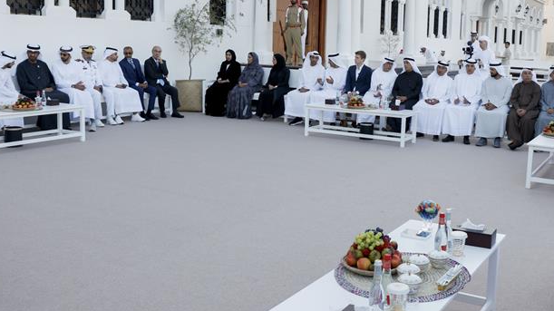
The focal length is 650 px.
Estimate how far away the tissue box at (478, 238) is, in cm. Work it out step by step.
Edges: (454, 230), (497, 230)
Physical size ≈ 22.1 cm
Size in the image = 497 - 454 = 43 px
Depth = focal length * physical size / size in the image = 650 * 22.1 / 43 = 334.1 cm
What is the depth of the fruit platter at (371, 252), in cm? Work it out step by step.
Edges: (342, 259), (402, 259)
Physical size ≈ 27.0 cm
Size in the image = 402 - 342 = 60 px
Depth = focal length * physical size / size in the image = 650 * 27.0 / 60 = 292.5 cm
